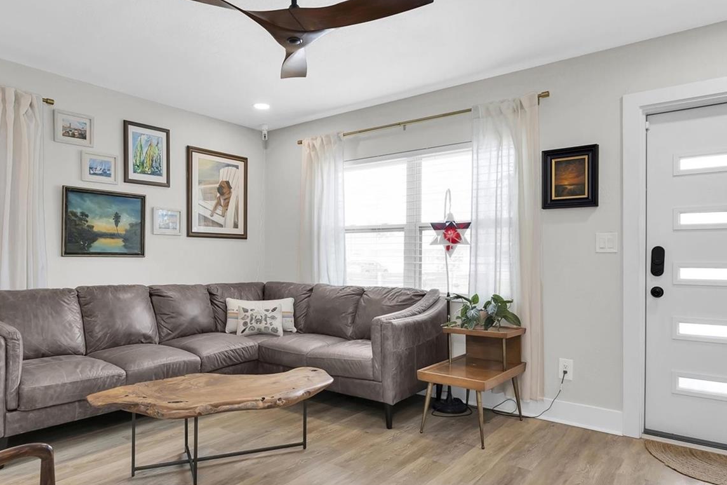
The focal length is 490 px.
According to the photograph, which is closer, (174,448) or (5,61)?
(174,448)

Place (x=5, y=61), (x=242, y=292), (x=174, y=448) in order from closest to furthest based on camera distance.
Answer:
(x=174, y=448), (x=5, y=61), (x=242, y=292)

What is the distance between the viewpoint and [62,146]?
145 inches

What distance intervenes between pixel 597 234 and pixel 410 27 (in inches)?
71.8

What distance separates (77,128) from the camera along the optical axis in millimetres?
3777

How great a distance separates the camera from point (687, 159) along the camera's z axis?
3.25 meters

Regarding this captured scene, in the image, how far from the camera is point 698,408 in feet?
10.3

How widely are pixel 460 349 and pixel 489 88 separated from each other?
2.06 meters

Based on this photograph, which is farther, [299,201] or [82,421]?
[299,201]

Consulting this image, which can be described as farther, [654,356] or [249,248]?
[249,248]

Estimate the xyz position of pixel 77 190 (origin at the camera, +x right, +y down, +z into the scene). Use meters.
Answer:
(-2.24, -0.40, 3.74)

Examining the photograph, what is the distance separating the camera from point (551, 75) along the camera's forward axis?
3675mm

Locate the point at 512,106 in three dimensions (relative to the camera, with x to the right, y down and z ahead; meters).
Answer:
(1.08, -0.98, 3.76)

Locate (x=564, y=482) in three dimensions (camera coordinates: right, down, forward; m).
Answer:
(1.02, 1.23, 2.52)

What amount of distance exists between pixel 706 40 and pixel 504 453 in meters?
2.72

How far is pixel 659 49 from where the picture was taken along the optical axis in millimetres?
3295

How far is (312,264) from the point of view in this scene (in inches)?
192

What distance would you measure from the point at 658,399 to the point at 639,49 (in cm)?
224

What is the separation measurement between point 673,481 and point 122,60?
426 cm

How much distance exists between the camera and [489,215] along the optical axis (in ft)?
12.6

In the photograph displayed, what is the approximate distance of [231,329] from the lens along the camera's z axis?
14.1 ft

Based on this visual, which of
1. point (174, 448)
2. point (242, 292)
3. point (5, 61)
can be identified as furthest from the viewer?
point (242, 292)

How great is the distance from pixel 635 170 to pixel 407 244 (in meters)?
1.80
